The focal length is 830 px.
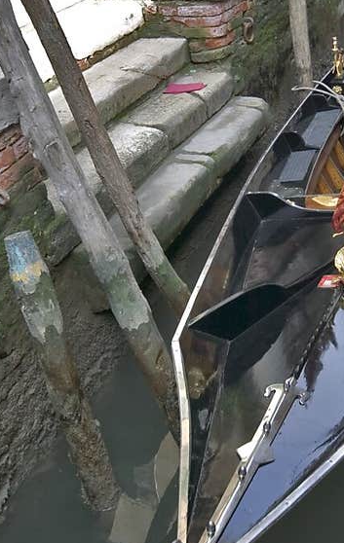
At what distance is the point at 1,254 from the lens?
10.1 ft

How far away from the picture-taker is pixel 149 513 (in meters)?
3.02

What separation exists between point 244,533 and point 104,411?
4.58 ft

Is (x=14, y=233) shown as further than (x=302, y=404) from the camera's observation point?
Yes

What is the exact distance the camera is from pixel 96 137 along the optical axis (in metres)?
3.32

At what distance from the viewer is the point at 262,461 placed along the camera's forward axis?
7.69 feet

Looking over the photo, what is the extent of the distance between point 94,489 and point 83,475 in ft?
0.24

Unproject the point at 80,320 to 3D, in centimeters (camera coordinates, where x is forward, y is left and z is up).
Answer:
(347, 37, -20)

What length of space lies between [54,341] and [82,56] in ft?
7.04

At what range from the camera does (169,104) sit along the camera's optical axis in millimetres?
4411

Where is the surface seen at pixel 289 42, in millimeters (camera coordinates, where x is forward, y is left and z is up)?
(6195, -891, 1732)

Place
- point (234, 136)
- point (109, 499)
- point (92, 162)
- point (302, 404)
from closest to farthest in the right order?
point (302, 404) < point (109, 499) < point (92, 162) < point (234, 136)

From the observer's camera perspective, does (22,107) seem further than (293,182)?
No

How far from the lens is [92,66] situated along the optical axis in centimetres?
448

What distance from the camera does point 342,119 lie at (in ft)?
13.8

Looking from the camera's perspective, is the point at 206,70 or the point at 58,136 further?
the point at 206,70

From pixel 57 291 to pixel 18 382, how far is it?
0.40m

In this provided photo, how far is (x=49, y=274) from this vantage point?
2.78 metres

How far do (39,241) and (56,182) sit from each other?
0.38 meters

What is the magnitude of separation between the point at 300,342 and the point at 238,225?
81 cm

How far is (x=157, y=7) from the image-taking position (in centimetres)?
500

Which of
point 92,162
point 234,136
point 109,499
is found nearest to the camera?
point 109,499

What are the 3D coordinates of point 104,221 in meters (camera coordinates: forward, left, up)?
(3.04, 0.24, 0.18)
